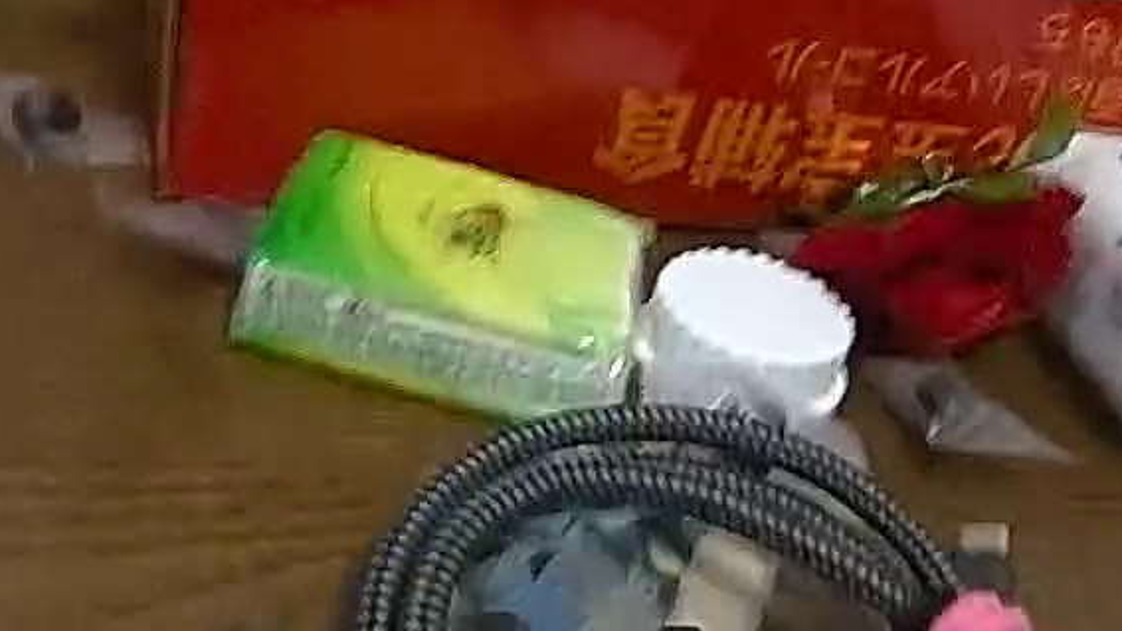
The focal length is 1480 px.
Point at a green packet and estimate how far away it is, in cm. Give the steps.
Pixel: (400, 268)
Endpoints: (257, 229), (631, 332)
Apparent size = sqrt((631 - 257)**2 + (332 - 229)**2) = 388 px
Physical size ~ 6.5 cm
Depth = focal length * physical size / apparent size = 1480 * 6.5 / 388 = 24.8 cm
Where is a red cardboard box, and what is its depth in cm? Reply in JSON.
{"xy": [786, 26], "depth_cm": 28.8}
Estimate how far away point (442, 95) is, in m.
0.277
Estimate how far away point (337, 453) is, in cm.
23.2
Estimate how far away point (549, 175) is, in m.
0.295
